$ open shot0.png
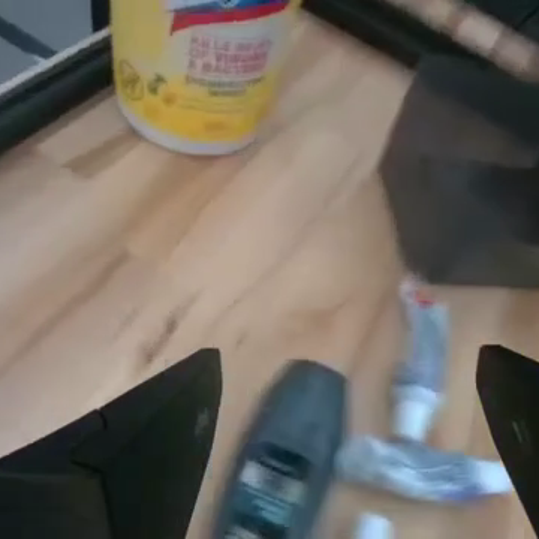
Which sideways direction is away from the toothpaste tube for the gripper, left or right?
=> left
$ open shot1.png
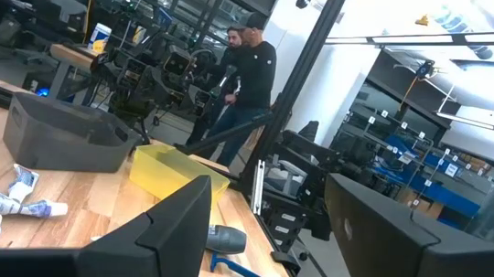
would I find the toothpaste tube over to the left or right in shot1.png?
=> left
